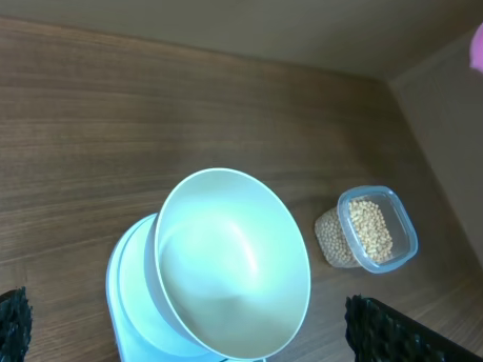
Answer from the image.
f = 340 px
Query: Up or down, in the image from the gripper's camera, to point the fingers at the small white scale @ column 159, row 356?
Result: Down.
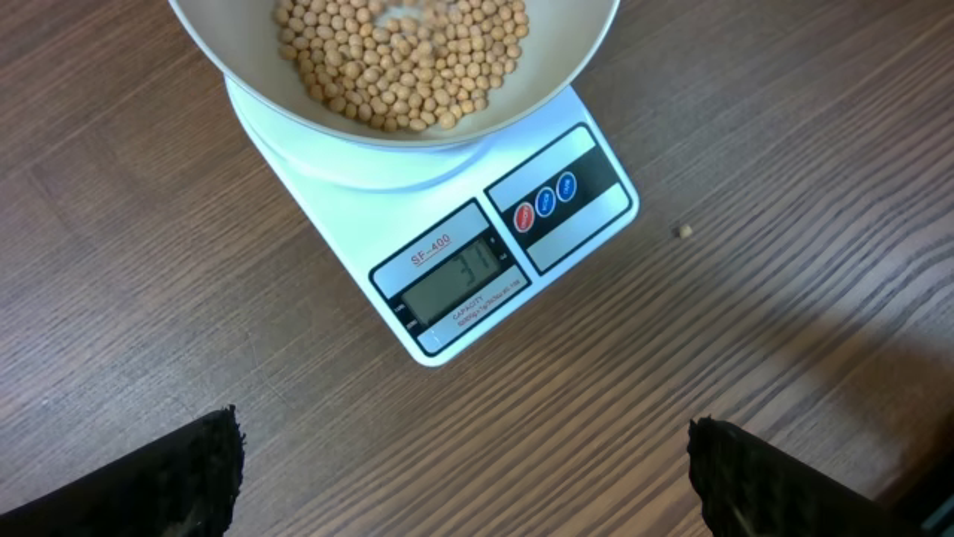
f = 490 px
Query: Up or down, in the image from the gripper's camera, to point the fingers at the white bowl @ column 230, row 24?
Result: Up.
